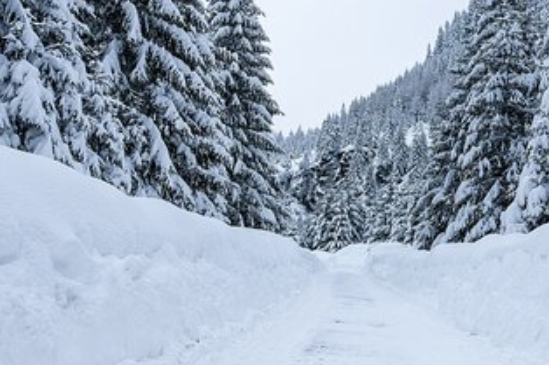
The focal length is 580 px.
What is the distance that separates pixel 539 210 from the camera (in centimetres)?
1759

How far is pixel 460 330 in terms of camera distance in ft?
34.1

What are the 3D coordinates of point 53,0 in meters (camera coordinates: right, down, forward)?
(-4.83, -4.04, 13.95)

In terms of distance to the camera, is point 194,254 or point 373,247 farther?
point 373,247

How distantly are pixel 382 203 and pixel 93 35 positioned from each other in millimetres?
53812

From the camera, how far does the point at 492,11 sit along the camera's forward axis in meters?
23.3

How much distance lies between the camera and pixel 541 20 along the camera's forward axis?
33.5m

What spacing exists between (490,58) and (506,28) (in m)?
1.41

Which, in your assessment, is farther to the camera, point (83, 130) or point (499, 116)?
point (499, 116)

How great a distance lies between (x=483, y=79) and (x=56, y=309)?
21.1m

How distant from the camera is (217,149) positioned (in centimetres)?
1855

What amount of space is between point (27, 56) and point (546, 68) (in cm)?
1782

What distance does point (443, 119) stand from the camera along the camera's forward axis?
28.4 metres

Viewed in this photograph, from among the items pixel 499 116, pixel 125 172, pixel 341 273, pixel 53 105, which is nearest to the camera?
pixel 53 105

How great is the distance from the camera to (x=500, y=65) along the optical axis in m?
22.2

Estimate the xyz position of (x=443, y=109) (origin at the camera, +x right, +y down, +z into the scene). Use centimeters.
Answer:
(821, -356, 2726)

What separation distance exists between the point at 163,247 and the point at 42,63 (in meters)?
6.26

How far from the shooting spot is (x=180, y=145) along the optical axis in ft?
57.8

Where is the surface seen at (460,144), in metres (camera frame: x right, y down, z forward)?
(8.19, -1.69, 24.53)

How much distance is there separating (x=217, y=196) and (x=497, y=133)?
1125cm

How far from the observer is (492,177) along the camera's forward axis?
22552mm

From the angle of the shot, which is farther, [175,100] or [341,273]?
[341,273]

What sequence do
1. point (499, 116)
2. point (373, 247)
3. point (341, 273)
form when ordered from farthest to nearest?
point (373, 247), point (341, 273), point (499, 116)
